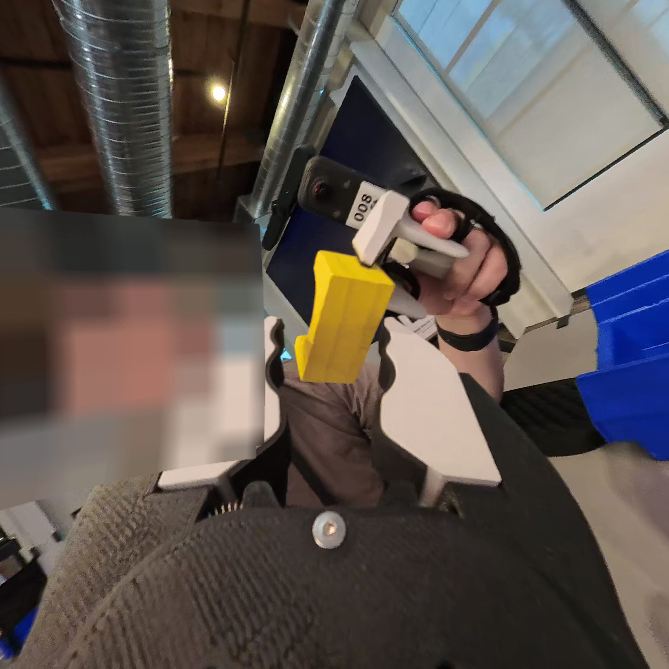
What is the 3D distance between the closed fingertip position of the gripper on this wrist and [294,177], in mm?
1923

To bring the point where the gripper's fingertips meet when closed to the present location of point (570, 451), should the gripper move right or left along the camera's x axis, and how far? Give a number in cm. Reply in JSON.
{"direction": "right", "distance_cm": 25.2}

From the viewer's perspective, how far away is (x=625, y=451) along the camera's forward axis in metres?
0.265

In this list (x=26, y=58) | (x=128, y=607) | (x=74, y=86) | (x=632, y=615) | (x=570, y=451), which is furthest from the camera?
(x=74, y=86)

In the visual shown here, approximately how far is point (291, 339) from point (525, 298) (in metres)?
2.473

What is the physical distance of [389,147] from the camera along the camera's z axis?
1317mm

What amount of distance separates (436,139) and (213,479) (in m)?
3.012

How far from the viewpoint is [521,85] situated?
202.7cm

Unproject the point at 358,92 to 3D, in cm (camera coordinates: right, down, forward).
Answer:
(10.8, -111.3, 129.1)

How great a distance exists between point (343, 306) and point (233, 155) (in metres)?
3.650

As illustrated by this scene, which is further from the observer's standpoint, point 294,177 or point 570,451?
point 294,177

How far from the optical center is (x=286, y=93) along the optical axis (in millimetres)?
2400

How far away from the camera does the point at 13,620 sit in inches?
66.05

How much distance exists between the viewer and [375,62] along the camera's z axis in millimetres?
2254

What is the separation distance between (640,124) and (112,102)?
319.9cm

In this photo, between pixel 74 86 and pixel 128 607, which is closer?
pixel 128 607

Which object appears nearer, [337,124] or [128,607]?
[128,607]

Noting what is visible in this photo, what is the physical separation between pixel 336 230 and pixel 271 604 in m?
1.913

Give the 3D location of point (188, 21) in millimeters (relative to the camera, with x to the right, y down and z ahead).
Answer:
(-1027, -2202, 1972)

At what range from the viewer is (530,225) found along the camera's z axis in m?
2.329

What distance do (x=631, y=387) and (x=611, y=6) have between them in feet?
9.149

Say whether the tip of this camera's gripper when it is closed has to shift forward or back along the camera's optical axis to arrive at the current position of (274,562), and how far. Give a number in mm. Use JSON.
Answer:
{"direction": "back", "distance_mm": 99}

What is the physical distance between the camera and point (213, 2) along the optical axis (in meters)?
1.862

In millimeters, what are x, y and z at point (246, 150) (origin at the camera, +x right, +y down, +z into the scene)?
(-974, -2038, 3107)

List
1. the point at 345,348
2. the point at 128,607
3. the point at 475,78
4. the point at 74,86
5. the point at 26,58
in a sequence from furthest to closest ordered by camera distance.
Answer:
1. the point at 475,78
2. the point at 74,86
3. the point at 26,58
4. the point at 345,348
5. the point at 128,607

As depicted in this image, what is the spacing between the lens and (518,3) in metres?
1.860

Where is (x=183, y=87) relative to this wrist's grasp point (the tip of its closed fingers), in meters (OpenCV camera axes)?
(-1.243, -2.031, 2.172)
